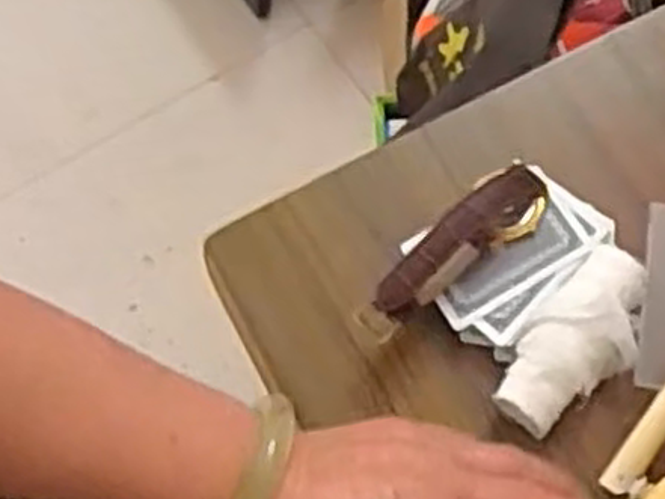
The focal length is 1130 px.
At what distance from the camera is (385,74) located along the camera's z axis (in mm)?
1527

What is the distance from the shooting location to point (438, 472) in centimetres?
45.2

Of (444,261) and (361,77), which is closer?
(444,261)

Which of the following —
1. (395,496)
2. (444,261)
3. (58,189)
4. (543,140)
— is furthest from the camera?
(58,189)

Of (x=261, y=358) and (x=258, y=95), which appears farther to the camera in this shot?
(x=258, y=95)

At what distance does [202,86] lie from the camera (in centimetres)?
153.4

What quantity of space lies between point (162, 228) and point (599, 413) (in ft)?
3.095

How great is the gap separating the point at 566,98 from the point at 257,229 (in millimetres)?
191

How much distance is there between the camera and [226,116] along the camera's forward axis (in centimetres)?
153.0

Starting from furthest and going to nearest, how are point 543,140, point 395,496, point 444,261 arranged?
point 543,140, point 444,261, point 395,496

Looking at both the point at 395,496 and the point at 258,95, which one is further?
the point at 258,95

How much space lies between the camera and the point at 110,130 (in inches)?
60.89

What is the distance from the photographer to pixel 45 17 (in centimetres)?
160.1

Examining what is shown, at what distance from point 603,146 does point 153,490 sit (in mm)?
339

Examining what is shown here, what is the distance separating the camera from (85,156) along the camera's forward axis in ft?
4.900

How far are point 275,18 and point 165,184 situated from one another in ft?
0.947

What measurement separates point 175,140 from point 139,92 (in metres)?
0.087

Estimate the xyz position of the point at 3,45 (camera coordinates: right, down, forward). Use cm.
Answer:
(-43.8, -27.4, 157.0)

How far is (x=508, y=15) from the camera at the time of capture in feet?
2.876

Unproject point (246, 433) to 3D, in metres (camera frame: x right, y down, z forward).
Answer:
(-0.032, 0.070, 0.435)

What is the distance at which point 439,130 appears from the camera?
2.081 feet

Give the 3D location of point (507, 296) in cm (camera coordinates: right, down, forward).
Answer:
(9.0, 2.4, 57.4)

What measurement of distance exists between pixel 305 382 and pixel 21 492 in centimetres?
20.6
